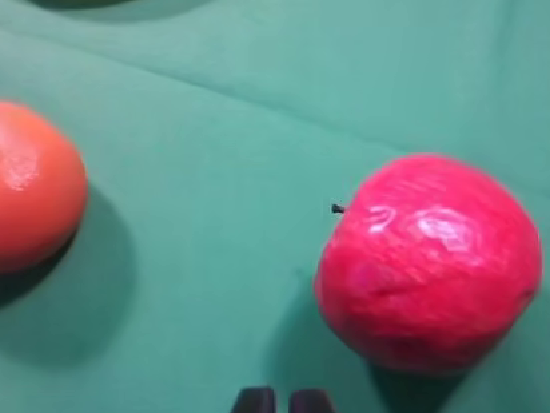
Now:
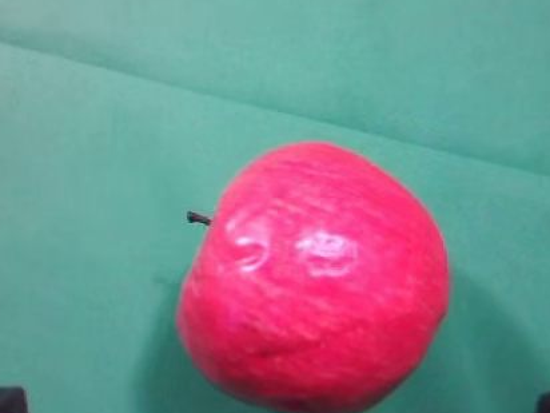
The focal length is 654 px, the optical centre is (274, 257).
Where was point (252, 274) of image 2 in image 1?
[380, 229]
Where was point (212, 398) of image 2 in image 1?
[329, 372]
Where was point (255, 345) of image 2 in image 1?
[376, 284]
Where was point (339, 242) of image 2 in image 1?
[451, 214]
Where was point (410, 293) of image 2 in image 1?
[505, 261]
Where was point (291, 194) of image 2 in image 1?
[416, 179]
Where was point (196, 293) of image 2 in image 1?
[334, 245]
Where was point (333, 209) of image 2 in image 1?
[448, 191]
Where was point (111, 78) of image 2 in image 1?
[284, 119]
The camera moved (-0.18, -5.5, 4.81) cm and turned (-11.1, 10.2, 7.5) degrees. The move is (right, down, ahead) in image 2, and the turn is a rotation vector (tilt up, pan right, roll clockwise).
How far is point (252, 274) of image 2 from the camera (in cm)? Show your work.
Match in image 1: (380, 229)
Lens distortion: small
With the camera's turn undone = (380, 229) rotated by (11.1, -10.2, -7.5) degrees = (251, 94)
Disparity in y = 94 − 274 = -180 px
Pixels from centre = 94 − 257 = -163 px
Depth = (focal length × move down − pixels from centre × move ahead) ÷ disparity = (654 × (-5.5) − (-163) × 4.81) ÷ (-180) = (-3597 − (-784.03)) ÷ (-180) = -2812.97 ÷ (-180) = 15.6 cm
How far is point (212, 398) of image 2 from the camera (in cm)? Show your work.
Match in image 1: (329, 372)
Lens distortion: small
With the camera's turn undone = (329, 372) rotated by (11.1, -10.2, -7.5) degrees = (218, 244)
Disparity in y = 244 − 398 = -154 px
Pixels from centre = 244 − 257 = -13 px
Depth = (focal length × move down − pixels from centre × move ahead) ÷ disparity = (654 × (-5.5) − (-13) × 4.81) ÷ (-154) = (-3597 − (-62.53)) ÷ (-154) = -3534.47 ÷ (-154) = 23.0 cm
